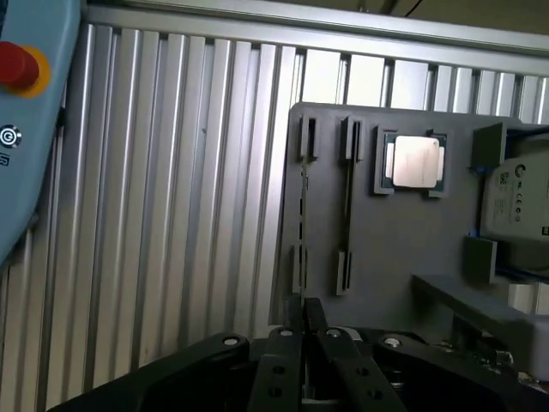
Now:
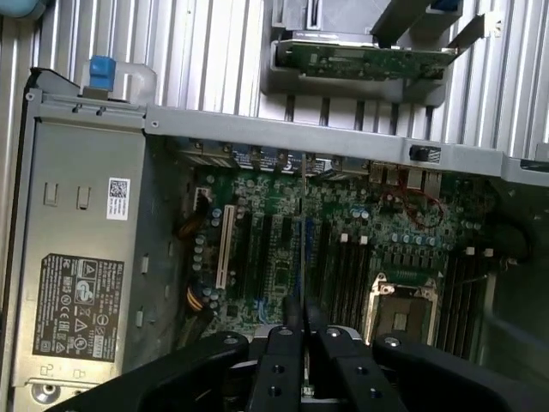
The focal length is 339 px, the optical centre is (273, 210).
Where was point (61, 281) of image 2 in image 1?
out of view
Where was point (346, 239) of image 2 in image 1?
out of view
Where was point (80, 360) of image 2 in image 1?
out of view
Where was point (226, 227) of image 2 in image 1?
out of view
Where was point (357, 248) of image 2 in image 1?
out of view
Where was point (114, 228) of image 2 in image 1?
out of view
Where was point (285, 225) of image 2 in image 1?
out of view
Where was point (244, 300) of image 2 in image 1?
out of view
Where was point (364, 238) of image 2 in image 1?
out of view
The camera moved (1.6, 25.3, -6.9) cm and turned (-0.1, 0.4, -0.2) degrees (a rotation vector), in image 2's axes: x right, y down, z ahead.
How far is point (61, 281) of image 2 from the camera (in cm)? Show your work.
In image 1: out of view, so can't triangulate
Depth by eye: about 20.6 cm
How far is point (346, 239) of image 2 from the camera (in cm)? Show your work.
In image 1: out of view, so can't triangulate
Depth by eye: about 34.4 cm
